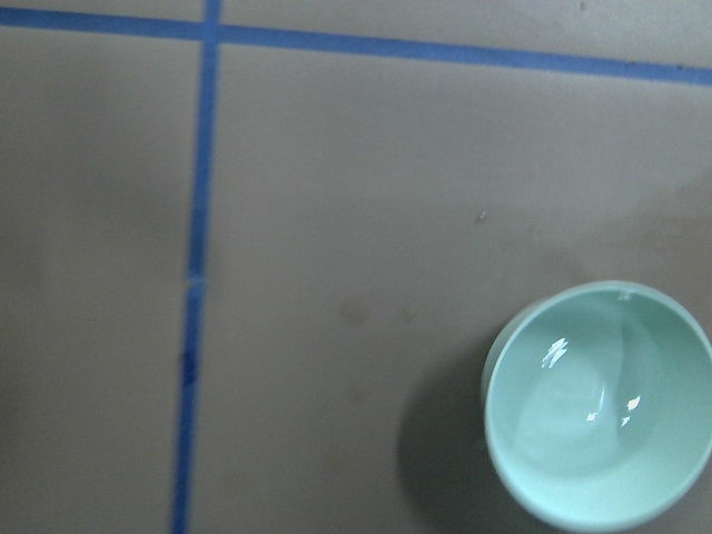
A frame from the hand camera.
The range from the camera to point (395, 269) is 28.6 cm.
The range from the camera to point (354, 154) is 28.2 cm.
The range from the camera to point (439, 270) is 28.8 cm.
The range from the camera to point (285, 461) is 28.7 cm.
